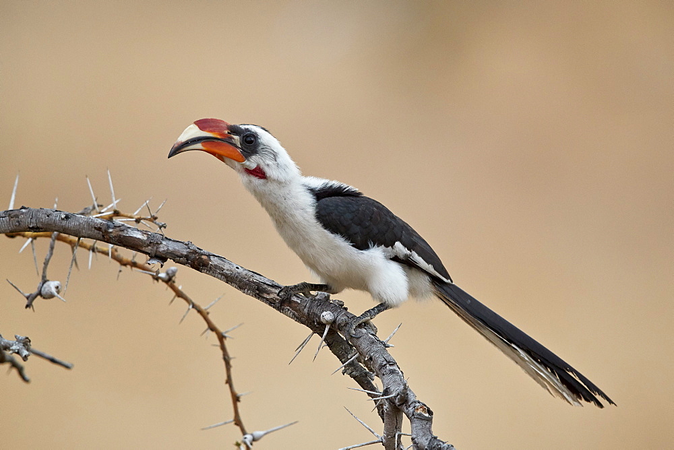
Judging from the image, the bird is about 0.420 metres long.
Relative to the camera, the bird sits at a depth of 0.715 metres.
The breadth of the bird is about 0.084 metres.
